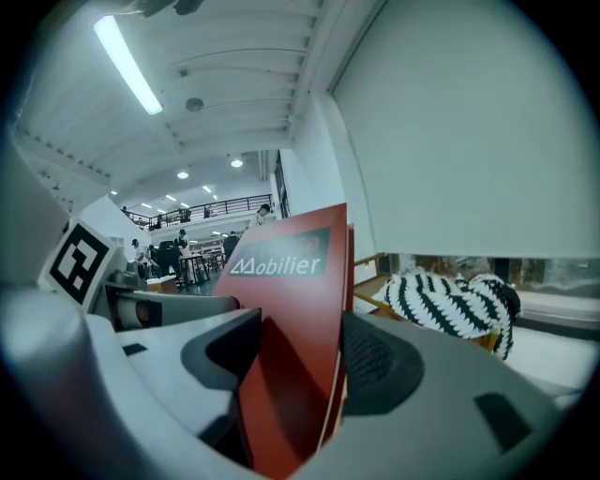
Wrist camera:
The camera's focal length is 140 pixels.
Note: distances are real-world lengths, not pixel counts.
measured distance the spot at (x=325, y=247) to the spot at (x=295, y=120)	238 centimetres
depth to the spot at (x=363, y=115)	88 centimetres
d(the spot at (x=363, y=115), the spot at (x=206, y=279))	455 centimetres
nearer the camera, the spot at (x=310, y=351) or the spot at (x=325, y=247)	The spot at (x=310, y=351)
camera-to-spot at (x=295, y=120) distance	168 centimetres
